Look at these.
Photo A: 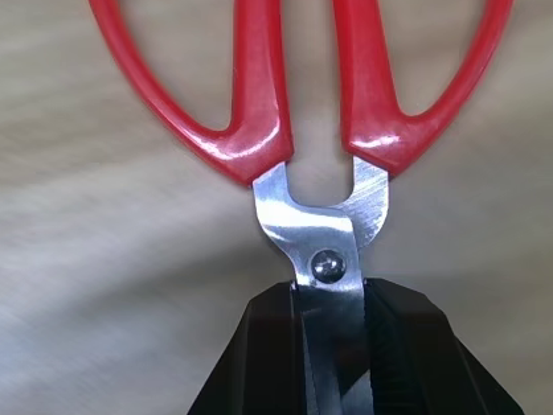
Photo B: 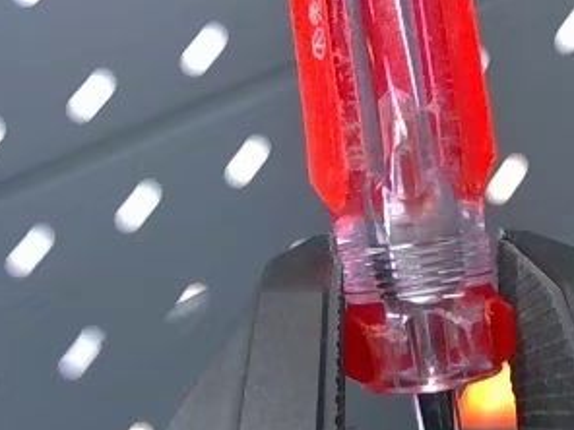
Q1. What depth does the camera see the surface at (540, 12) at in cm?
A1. 15.0

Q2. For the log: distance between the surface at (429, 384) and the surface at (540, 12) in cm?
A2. 9.2

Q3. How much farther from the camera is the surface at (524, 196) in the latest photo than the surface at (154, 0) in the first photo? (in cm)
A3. 4.6

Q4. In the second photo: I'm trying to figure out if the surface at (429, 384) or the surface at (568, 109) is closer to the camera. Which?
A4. surface at (429, 384)

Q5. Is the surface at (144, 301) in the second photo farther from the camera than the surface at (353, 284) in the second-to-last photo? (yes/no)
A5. yes

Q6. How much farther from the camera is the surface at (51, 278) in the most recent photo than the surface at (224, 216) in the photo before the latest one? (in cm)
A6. 5.7

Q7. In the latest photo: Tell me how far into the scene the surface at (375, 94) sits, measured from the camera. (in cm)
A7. 9.3

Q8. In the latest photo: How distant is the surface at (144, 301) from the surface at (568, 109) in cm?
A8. 9.7

